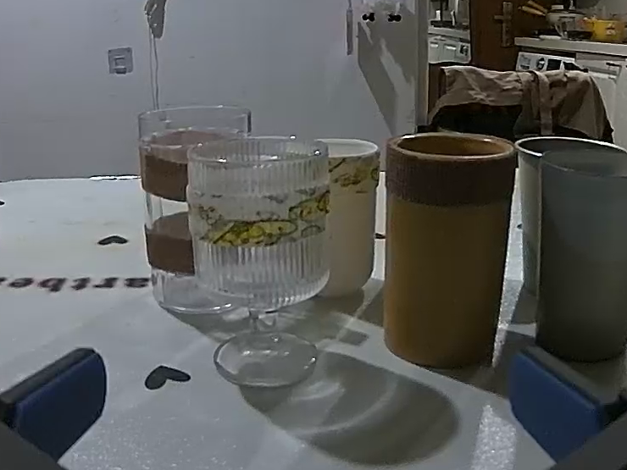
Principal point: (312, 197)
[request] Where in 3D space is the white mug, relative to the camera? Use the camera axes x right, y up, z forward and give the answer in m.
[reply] (0.025, -0.009, 0.411)
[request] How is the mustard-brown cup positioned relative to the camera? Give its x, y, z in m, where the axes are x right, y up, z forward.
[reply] (0.070, -0.027, 0.320)
